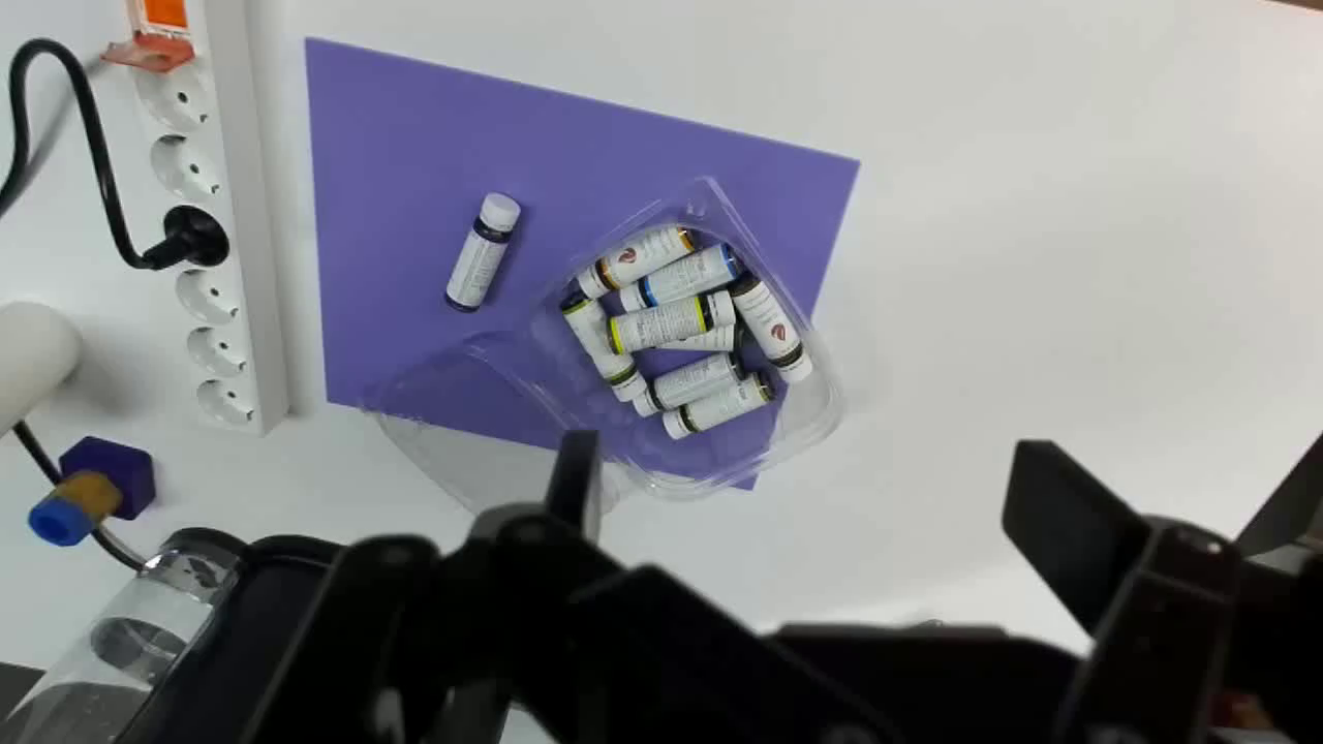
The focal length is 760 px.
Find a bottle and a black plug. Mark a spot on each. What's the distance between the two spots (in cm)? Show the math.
Bottle: pixel (498, 215), depth ≈ 46.4 cm
Black plug: pixel (194, 241), depth ≈ 45.8 cm
Difference in the image plane ≈ 18.3 cm
Depth difference = 46.4 - 45.8 = 0.6 cm
Straight-line distance = √(difference in the image plane² + depth difference²) = √(18.3² + 0.6²) = 18.3 cm
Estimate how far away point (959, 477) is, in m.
0.575
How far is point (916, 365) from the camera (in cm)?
52.4
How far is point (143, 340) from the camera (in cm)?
56.4
